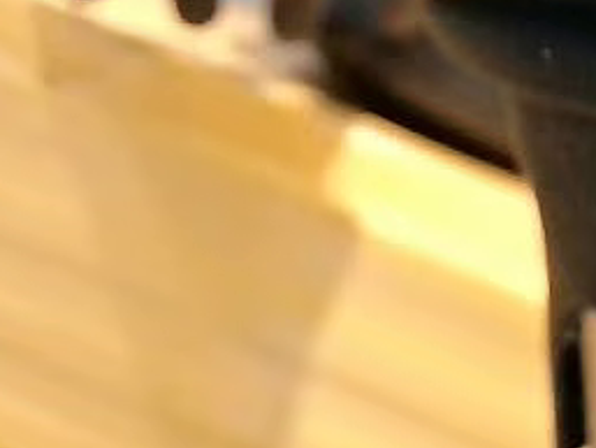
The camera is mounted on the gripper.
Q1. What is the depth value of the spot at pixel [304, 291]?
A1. Roughly 13.7cm

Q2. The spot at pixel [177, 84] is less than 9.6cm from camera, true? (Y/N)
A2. N

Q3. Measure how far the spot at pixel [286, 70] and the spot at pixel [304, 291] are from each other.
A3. Roughly 7.4cm

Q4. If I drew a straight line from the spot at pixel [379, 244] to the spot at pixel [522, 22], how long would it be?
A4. Roughly 6.9cm

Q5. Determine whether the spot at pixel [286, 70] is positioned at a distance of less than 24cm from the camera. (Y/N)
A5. Y

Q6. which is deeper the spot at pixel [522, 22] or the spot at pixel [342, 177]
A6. The spot at pixel [342, 177]

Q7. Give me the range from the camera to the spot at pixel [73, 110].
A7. Roughly 13.9cm

